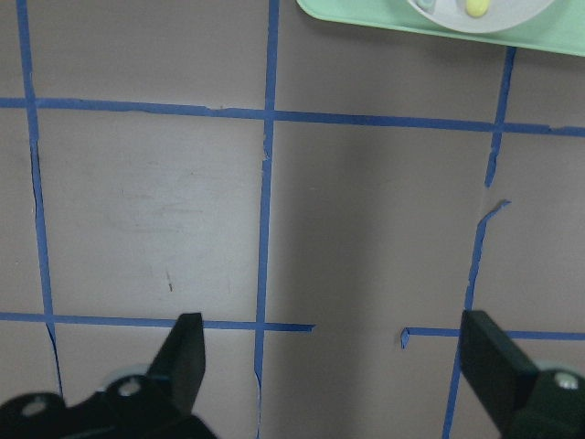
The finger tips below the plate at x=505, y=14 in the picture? yes
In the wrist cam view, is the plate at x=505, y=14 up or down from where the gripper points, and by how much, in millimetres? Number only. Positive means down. -179
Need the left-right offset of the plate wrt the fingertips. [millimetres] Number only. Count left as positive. -178
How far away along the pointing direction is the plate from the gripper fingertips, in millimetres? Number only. 296
